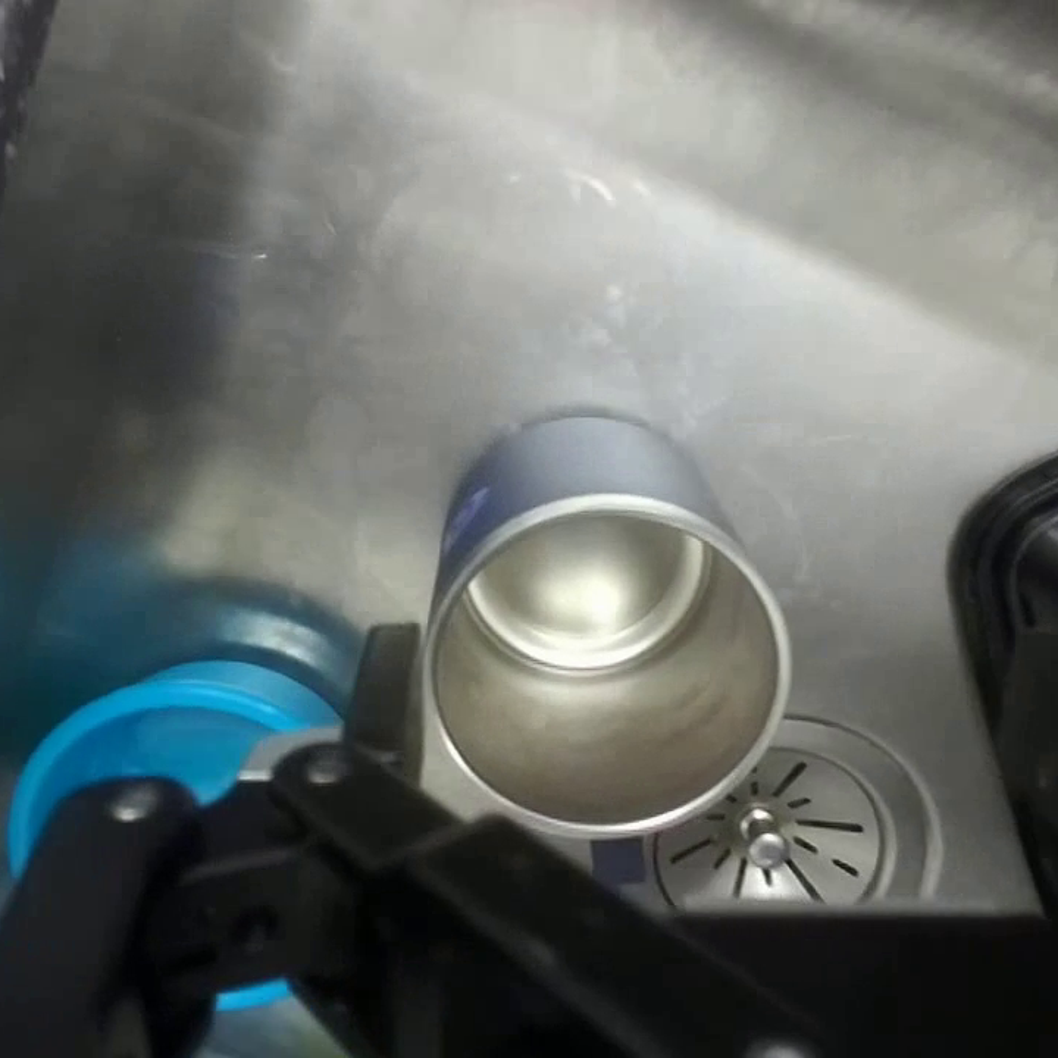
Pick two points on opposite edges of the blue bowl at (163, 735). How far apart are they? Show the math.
Physical size ≈ 9.2 cm
Edges: (12, 803), (310, 689)
Size in pixels = √((310 − 12)² + (803 − 689)²) = 319 px
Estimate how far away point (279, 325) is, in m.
0.325
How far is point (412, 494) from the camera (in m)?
0.342
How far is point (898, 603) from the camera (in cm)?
35.1
